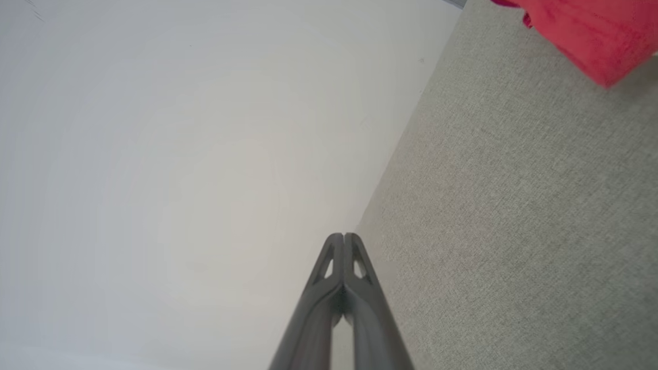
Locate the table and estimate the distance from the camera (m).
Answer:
(549, 245), 0.145 m

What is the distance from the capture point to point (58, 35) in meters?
0.47

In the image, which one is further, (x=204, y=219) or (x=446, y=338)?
(x=204, y=219)

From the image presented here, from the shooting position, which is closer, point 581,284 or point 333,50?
point 581,284

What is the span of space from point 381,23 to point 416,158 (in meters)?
0.34

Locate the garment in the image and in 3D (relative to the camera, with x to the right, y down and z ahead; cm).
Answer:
[594,26], at (11.7, -7.0, 11.6)

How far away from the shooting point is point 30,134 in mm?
541

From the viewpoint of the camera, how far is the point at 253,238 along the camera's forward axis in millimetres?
683

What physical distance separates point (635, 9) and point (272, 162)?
1.876ft

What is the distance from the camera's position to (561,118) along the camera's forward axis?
15.6 cm

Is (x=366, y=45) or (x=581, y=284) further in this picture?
(x=366, y=45)

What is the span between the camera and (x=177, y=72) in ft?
1.71

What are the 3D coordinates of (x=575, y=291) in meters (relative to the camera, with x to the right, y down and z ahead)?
(0.118, 0.051, 0.126)

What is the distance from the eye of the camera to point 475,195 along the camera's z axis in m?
0.21

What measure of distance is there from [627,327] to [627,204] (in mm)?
52

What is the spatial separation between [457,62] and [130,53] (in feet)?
1.74

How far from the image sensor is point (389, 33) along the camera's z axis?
1.727ft

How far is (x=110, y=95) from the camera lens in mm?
524

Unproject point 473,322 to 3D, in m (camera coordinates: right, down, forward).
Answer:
(0.094, 0.090, 0.178)
